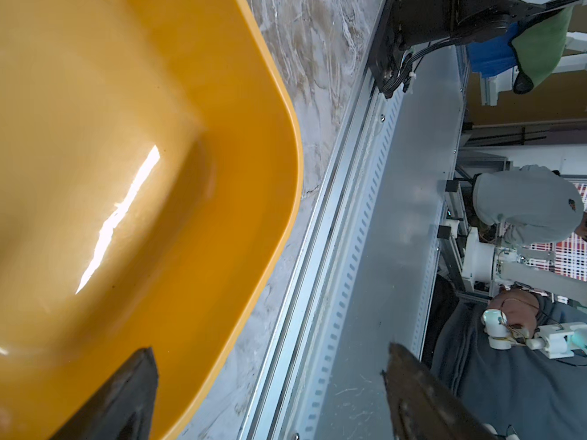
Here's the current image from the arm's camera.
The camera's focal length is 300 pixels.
how do i move the hand so it points straight at the yellow tray @ (76, 159), left/right and up/down
[cm] No need to be exact.
9 cm left; 4 cm up

How far ahead along the tool axis is the yellow tray @ (76, 159) from the TCP in cm? No need to be exact.
around 6 cm

